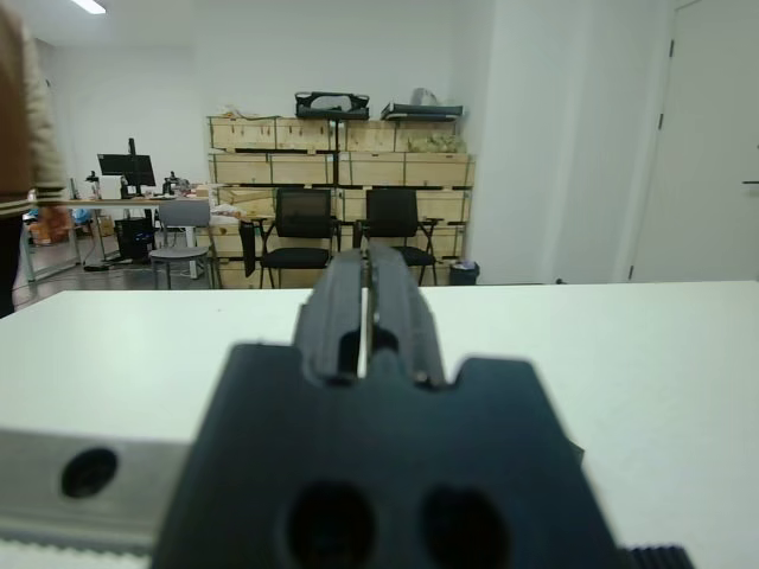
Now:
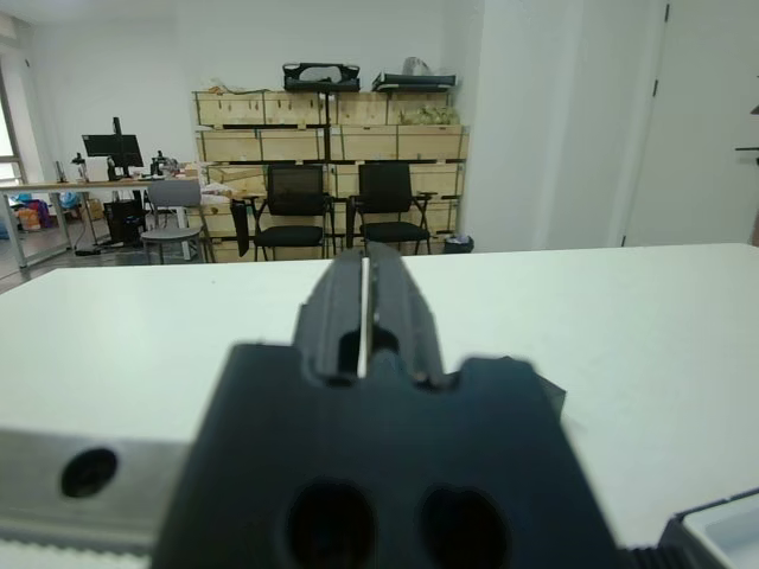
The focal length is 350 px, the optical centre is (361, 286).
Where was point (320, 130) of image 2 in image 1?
[330, 156]
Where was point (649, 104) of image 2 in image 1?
[654, 137]
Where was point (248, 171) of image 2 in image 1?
[258, 193]
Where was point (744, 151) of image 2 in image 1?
[751, 184]
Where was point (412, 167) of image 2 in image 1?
[418, 193]
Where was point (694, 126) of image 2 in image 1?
[700, 159]
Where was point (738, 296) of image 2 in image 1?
[753, 339]
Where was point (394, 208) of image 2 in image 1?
[400, 232]
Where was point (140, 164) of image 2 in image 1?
[152, 183]
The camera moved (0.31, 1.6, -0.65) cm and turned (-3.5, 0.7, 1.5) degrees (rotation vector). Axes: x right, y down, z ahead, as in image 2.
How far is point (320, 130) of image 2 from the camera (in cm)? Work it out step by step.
In image 1: (330, 156)
Lens distortion: small
Corrected for the turn = (330, 156) rotated by (3.5, -0.7, -1.5) degrees = (321, 132)
Parallax in y = 132 - 130 = 2 px, too small to triangulate
Depth by eye ~ 277.6 cm
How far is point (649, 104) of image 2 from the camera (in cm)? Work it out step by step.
In image 1: (654, 137)
Lens distortion: small
Corrected for the turn = (654, 137) rotated by (3.5, -0.7, -1.5) degrees = (651, 105)
Parallax in x = 651 - 649 = 2 px, too small to triangulate
Depth by eye ~ 218.4 cm
